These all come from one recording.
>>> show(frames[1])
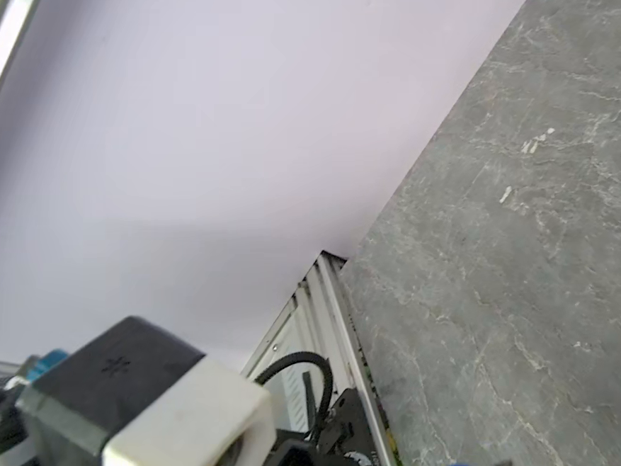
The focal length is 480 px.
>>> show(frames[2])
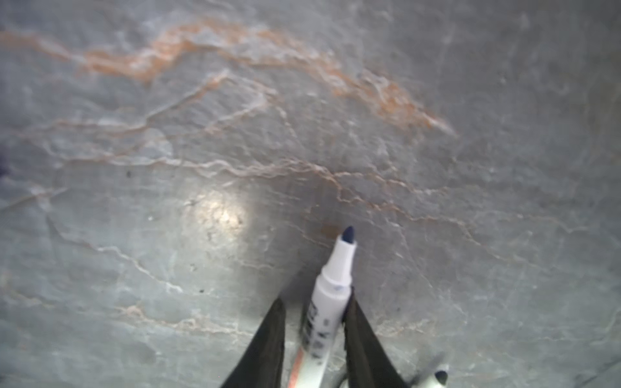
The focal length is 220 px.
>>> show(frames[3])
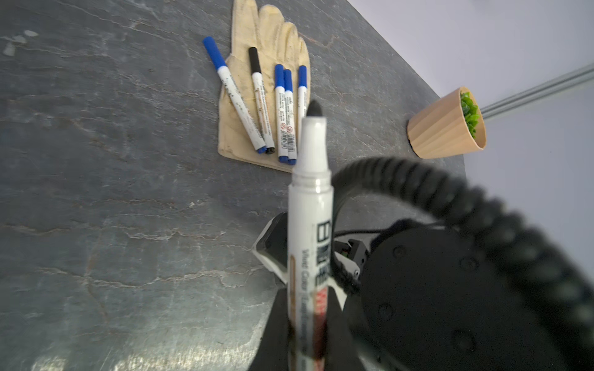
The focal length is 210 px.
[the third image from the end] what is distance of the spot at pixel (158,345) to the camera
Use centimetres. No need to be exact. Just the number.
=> 14
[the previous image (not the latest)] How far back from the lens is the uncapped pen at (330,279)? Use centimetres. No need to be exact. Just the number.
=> 8
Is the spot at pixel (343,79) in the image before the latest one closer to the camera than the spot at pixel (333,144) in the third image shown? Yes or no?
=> yes
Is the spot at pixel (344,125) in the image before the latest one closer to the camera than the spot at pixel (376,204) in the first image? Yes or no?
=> yes
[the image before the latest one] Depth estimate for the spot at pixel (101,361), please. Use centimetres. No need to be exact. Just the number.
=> 10
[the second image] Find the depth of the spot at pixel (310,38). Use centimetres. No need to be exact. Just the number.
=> 7
